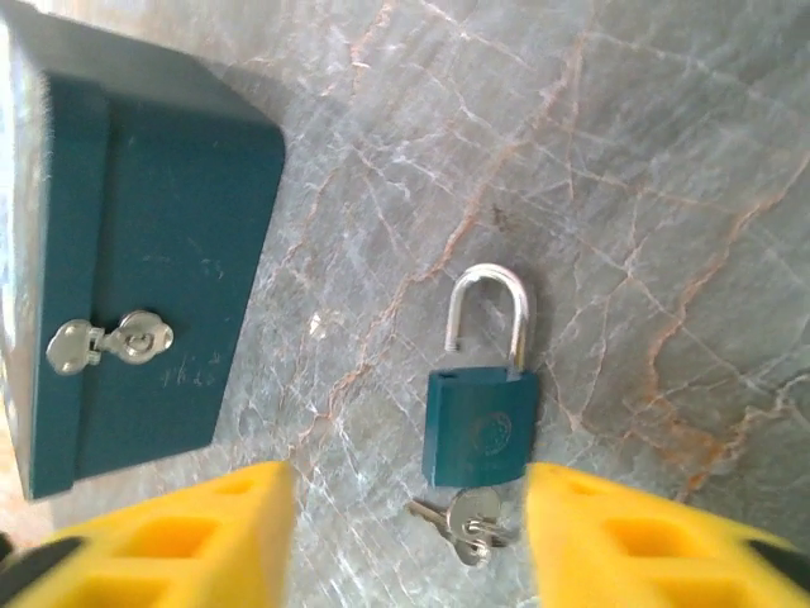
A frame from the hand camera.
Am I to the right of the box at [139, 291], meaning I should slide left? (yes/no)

yes

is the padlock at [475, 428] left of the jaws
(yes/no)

no

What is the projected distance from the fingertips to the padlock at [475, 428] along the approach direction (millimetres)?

19 millimeters

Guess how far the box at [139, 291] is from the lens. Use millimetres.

176 millimeters

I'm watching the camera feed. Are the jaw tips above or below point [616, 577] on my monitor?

above

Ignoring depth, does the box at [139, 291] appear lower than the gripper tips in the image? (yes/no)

no

